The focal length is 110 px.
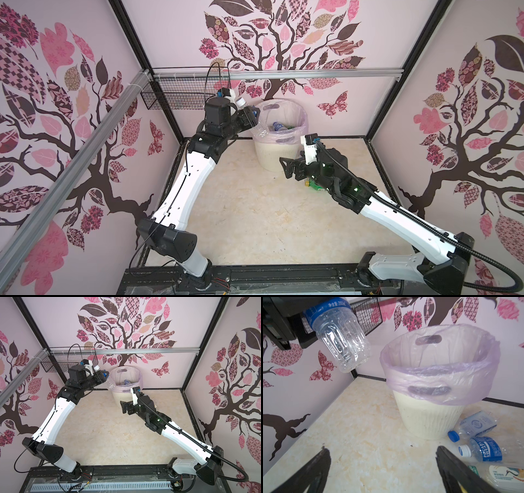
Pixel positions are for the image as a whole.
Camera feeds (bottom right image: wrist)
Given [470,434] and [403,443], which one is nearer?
[470,434]

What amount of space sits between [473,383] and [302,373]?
2.371 ft

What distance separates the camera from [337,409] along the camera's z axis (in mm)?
621

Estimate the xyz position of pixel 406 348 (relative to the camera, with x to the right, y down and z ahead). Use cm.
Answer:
(4.7, -16.6, 41.5)

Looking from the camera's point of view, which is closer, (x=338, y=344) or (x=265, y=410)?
(x=338, y=344)

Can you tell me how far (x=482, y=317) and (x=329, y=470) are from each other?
2.433 feet

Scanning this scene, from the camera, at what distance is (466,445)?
0.368 metres

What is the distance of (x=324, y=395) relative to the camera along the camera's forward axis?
2.223ft

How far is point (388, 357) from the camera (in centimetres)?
33.7

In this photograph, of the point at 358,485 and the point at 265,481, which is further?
the point at 265,481

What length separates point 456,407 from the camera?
0.300 m

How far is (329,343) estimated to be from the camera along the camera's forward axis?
13.7 cm

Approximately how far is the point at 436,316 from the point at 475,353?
210 millimetres

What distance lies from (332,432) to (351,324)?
1.728 ft

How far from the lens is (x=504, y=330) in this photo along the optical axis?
38.2 cm

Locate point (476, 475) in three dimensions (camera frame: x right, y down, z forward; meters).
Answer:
(0.046, 0.042, 0.069)

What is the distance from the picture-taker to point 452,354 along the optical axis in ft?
1.306

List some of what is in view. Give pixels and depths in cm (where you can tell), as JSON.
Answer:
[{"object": "clear bottle", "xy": [341, 339]}, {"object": "pink bag", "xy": [442, 376], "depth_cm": 20.2}]
